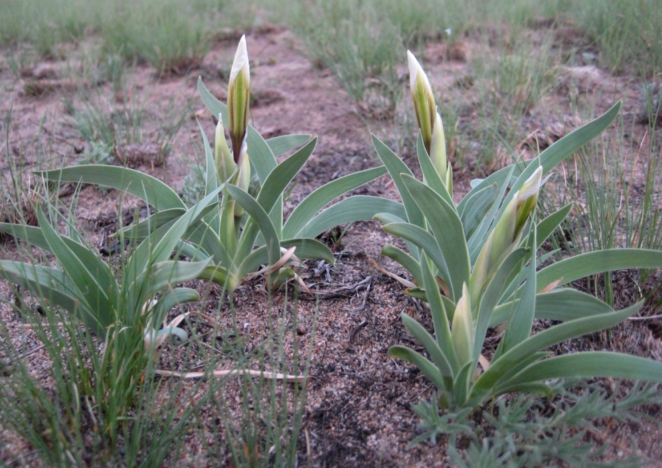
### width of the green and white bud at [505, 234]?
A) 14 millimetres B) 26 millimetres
A

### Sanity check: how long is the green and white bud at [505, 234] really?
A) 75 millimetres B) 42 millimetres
A

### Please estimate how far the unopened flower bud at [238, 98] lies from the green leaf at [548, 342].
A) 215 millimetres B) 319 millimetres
A

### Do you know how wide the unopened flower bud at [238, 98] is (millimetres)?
12 millimetres

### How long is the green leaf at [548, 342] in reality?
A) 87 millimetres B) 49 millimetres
A

